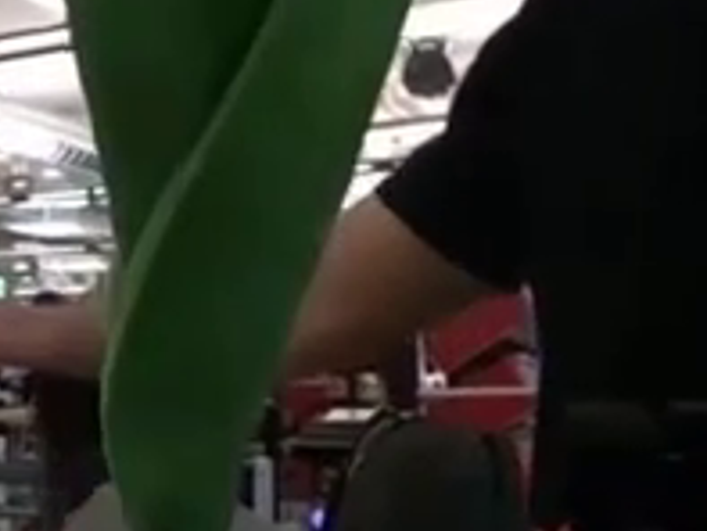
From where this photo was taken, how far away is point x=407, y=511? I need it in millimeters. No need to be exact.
184
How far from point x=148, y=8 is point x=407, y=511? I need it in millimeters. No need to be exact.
123
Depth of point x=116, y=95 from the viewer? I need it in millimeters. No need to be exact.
78
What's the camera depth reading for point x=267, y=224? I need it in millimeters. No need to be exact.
79
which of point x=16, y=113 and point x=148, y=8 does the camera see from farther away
point x=16, y=113
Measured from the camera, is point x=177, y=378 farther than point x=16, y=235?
no
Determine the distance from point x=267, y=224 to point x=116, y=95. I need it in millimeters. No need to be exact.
13
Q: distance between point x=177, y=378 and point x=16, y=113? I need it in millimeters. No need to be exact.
5671
